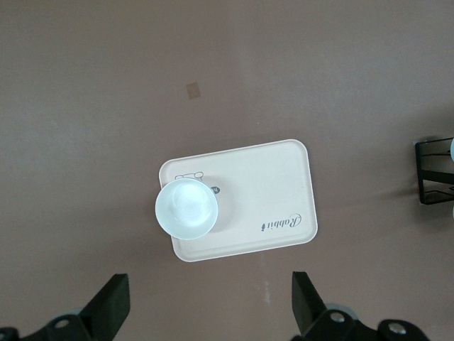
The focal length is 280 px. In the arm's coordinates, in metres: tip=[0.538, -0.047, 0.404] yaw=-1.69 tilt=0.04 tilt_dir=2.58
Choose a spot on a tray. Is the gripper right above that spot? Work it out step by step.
Tray: at (260, 184)
Spot straight below the gripper: (228, 178)
Error right in the image ≈ 0.067 m
Error up in the image ≈ -0.013 m
Image right, in the arm's axes = (cos(yaw), sin(yaw)) = (cos(-1.69), sin(-1.69)) = (-0.119, -0.993)
Image up, in the arm's axes = (-sin(yaw), cos(yaw)) = (0.993, -0.119)
Move = error right × image right + error up × image up = 0.067 × (-0.119, -0.993) + (-0.013) × (0.993, -0.119) = (-0.021, -0.065) m
Goal = tip + move = (0.538, -0.047) + (-0.021, -0.065) = (0.517, -0.112) m
Length of the move = √((-0.021)² + (-0.065)²) = 0.068 m
Lined up (within 0.02 m)? 0.068 ≥ 0.02, so no
